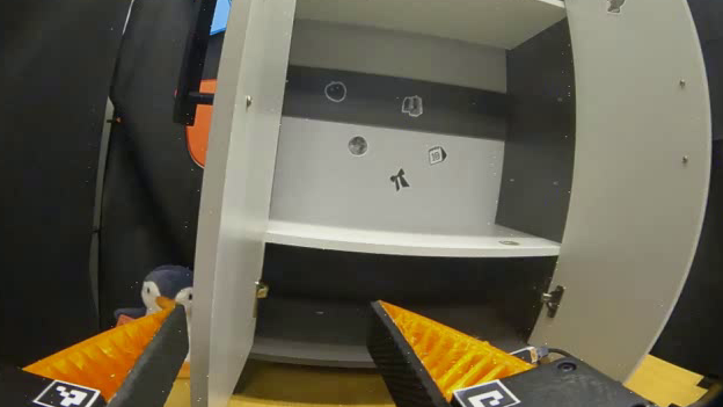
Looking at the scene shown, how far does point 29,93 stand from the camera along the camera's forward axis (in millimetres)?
511

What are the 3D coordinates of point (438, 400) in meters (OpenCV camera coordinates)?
(0.024, 0.062, 0.087)

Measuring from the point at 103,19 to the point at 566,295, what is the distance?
1217mm

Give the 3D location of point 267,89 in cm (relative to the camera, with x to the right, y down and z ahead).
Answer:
(-8.3, -11.5, 30.7)

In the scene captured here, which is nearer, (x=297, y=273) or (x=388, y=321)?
(x=388, y=321)

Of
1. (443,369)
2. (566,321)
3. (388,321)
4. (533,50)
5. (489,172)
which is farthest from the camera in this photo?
(489,172)

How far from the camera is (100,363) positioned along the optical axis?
0.086 m

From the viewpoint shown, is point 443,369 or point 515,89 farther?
point 515,89

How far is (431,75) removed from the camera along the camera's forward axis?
0.737m

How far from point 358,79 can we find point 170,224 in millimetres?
655

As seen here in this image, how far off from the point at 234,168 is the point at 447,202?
62.7 centimetres

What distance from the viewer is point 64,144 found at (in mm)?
657

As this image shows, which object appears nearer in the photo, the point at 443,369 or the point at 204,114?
the point at 443,369

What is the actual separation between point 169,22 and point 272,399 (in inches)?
42.44

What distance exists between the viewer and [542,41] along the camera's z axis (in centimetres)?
58.6

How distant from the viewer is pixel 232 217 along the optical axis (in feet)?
0.760

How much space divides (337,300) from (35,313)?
73.1 cm

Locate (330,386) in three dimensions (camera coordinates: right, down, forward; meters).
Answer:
(-0.033, 0.354, 0.558)

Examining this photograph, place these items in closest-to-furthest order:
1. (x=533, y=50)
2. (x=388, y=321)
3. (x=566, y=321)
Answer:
(x=388, y=321), (x=566, y=321), (x=533, y=50)

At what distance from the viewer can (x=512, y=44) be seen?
0.689m

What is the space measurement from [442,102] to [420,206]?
25.2 centimetres

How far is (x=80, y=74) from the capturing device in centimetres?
65.4

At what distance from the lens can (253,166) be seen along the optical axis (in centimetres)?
28.9
